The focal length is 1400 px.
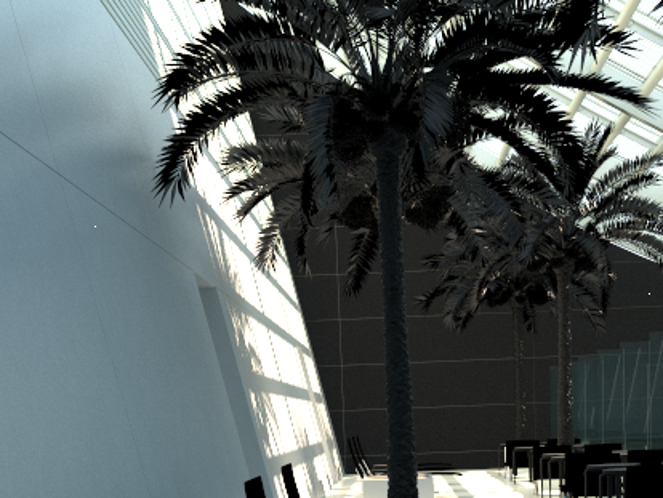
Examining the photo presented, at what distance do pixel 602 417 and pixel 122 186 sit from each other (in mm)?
16683

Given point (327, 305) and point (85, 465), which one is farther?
point (327, 305)

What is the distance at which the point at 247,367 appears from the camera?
754 inches

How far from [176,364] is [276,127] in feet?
88.7

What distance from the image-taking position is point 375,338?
38.7m

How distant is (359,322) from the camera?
3875cm

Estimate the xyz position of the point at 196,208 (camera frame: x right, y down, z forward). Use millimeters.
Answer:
(-1706, -471, 18353)

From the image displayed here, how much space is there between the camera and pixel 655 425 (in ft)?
70.9

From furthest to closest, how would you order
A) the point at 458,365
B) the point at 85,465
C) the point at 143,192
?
the point at 458,365
the point at 143,192
the point at 85,465

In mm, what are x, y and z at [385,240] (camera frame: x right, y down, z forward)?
(529, -66, 14154)

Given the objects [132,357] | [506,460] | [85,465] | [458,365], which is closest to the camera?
[85,465]

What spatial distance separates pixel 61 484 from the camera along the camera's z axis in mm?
7308

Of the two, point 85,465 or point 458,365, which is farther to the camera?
point 458,365

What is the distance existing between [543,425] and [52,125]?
29568 millimetres

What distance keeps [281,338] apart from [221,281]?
855 centimetres

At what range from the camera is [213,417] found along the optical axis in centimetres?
1418

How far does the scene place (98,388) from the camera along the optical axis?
900 cm

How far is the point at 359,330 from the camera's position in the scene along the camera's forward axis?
127ft

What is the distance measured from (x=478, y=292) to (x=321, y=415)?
7408 mm

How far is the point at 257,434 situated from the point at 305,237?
4.26 metres

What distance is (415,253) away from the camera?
38902 mm

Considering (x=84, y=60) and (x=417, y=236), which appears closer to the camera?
(x=84, y=60)

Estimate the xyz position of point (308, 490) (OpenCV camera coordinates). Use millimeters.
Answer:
(-408, 4042, 23685)
